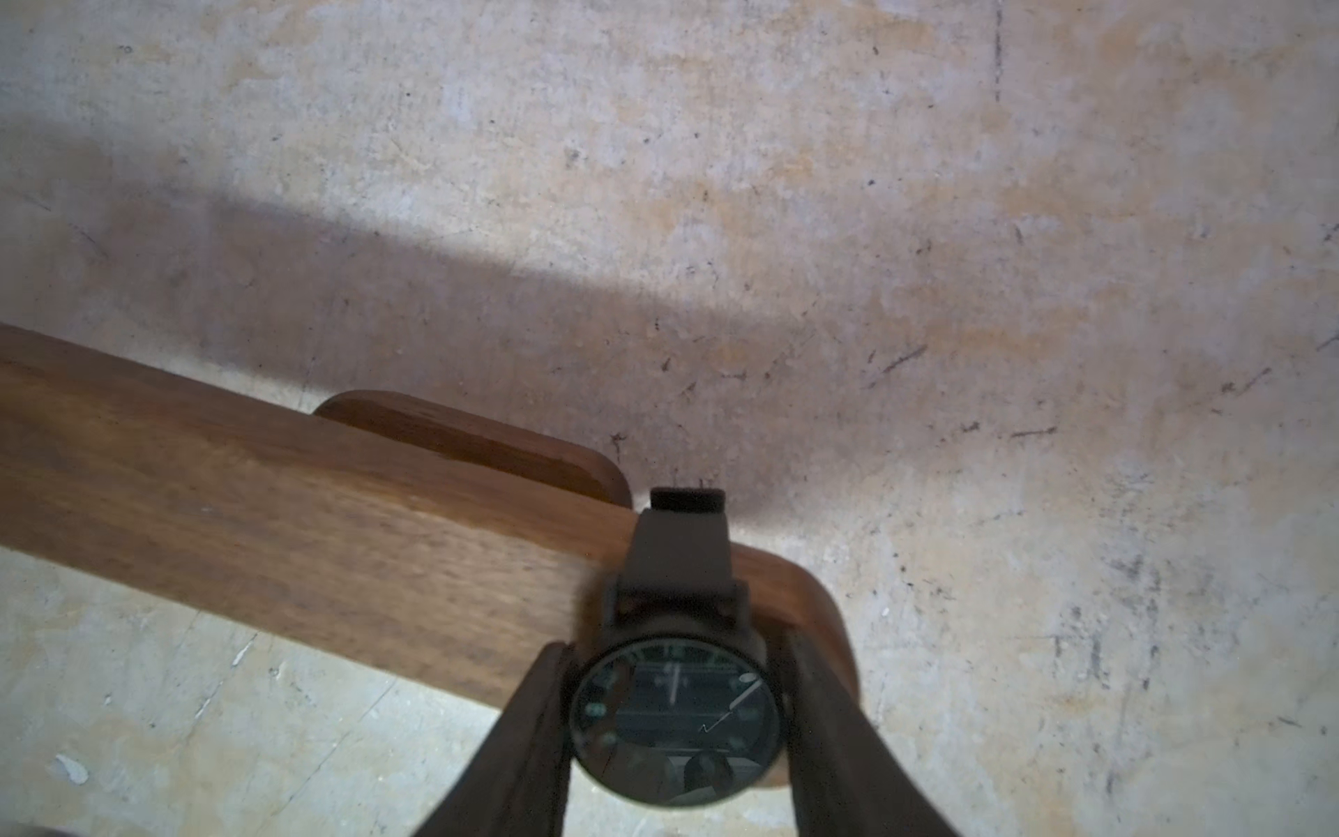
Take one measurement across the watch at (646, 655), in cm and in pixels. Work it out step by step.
True size ≈ 3.1 cm
Edges: (576, 676), (751, 626)
Apparent size = √((751 - 576)² + (676 - 626)²) = 182 px
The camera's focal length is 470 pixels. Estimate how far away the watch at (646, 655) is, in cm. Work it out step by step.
Depth = focal length × true size / apparent size = 470 × 3.1 / 182 = 8.0 cm
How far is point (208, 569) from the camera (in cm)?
10.9
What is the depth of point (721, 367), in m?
0.186
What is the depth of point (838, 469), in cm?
18.3
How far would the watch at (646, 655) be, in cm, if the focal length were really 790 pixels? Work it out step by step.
Depth = focal length × true size / apparent size = 790 × 3.1 / 182 = 13.5 cm
